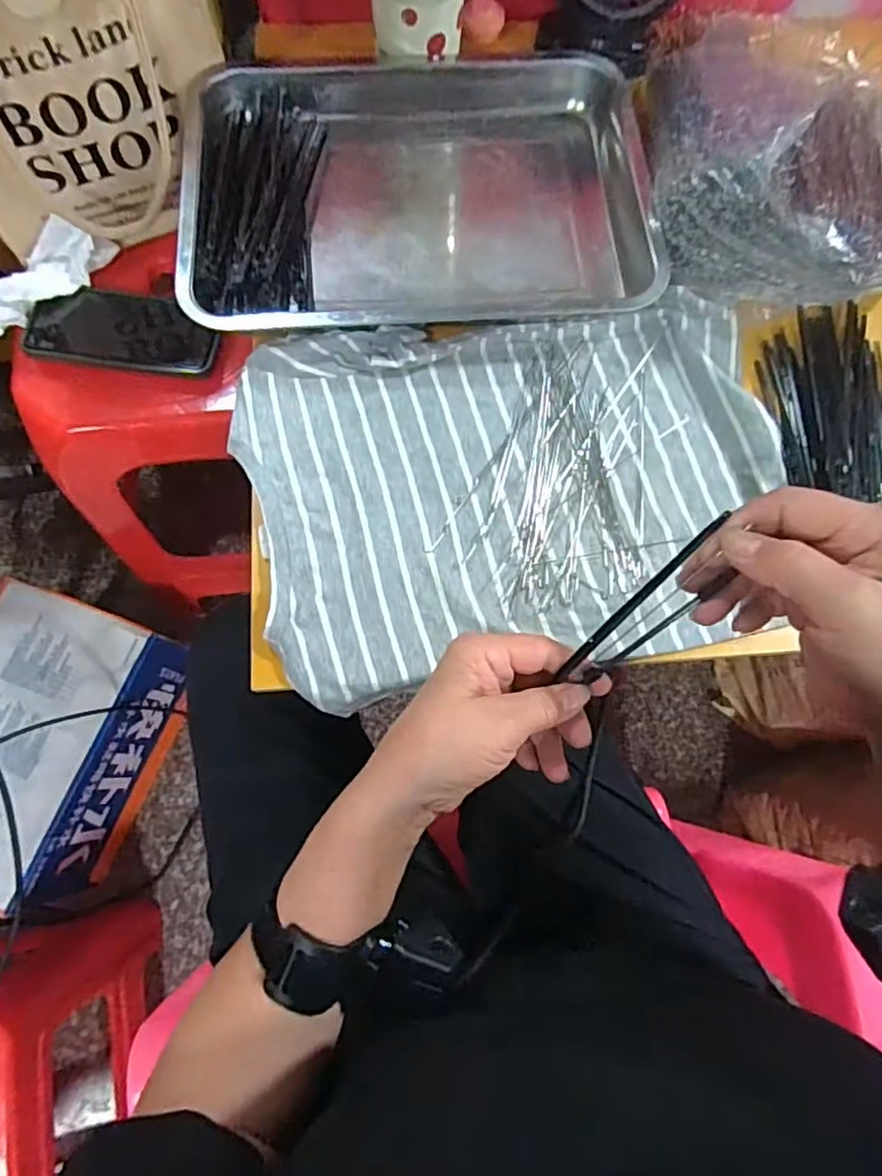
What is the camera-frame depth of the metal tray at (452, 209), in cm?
49.0
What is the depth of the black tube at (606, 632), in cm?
31.4
